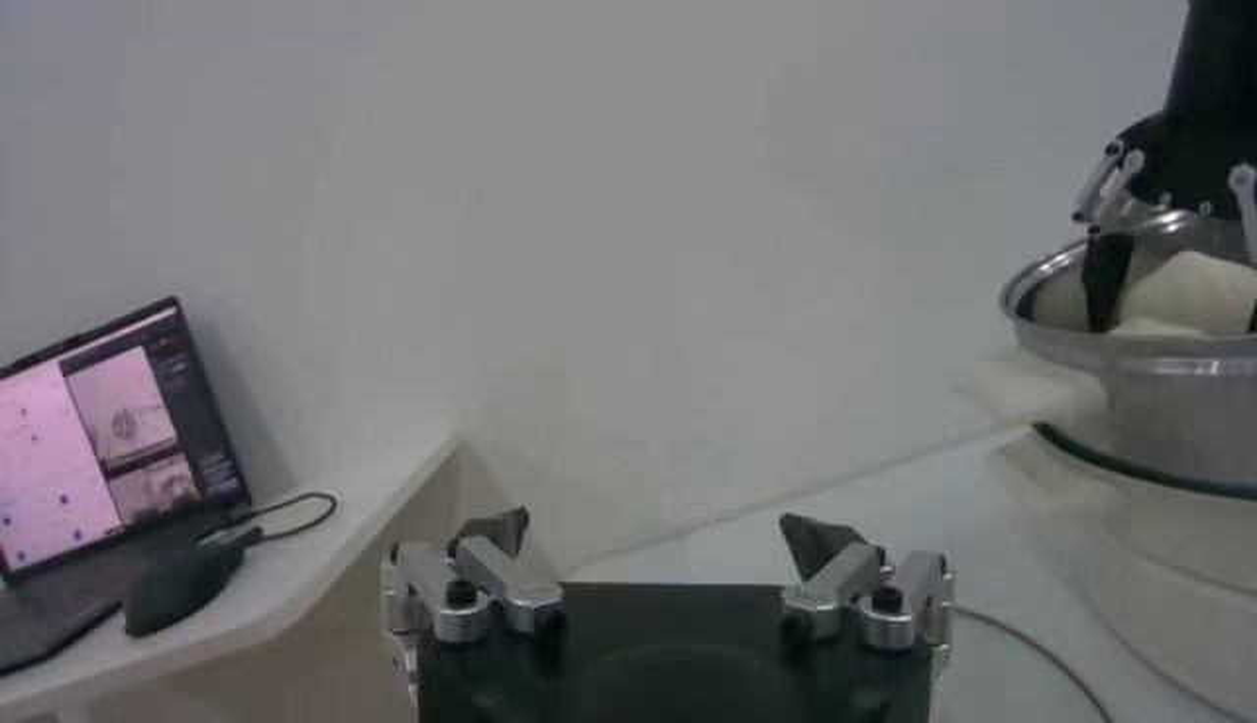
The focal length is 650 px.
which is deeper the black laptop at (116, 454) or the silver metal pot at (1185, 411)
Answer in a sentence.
Of the black laptop at (116, 454) and the silver metal pot at (1185, 411), the more remote from the camera is the black laptop.
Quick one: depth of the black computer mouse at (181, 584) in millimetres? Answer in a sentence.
Measured from the camera, the black computer mouse at (181, 584) is 480 mm away.
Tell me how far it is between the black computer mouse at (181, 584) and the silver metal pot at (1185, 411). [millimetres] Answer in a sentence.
The distance separating the black computer mouse at (181, 584) and the silver metal pot at (1185, 411) is roughly 629 mm.
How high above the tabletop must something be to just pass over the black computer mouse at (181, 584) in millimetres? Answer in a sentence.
Measured up from the tabletop, the highest point of the black computer mouse at (181, 584) is at 244 mm.
